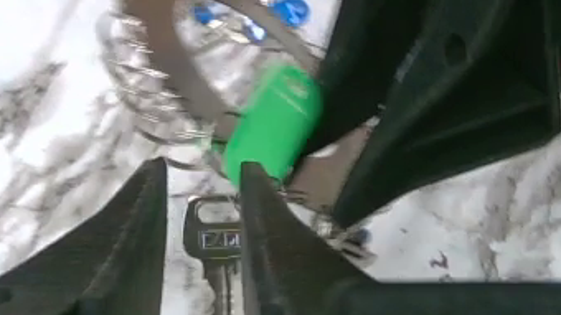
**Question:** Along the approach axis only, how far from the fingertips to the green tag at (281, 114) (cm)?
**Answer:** 5.1 cm.

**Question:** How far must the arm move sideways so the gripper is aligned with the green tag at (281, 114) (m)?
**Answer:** 0.023 m right.

